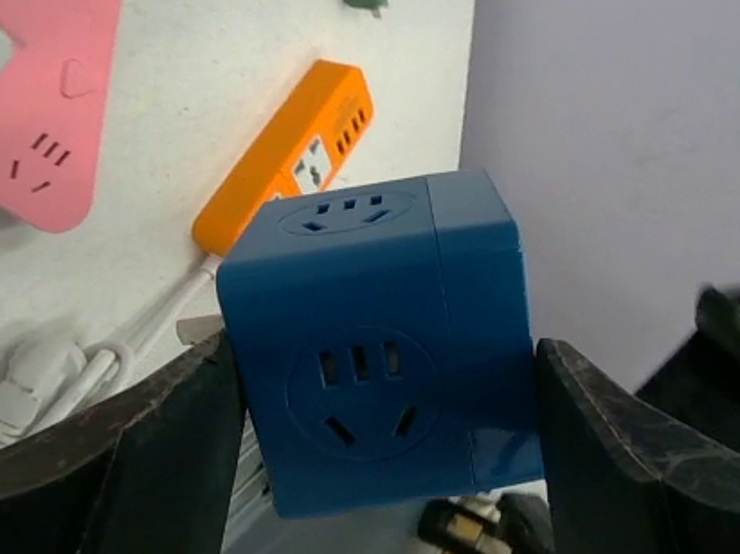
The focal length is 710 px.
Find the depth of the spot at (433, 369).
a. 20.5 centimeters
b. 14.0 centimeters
b.
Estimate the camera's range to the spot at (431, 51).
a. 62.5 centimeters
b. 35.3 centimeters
a.
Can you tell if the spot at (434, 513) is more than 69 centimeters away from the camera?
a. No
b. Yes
b.
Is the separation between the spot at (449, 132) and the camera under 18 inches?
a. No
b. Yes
a.
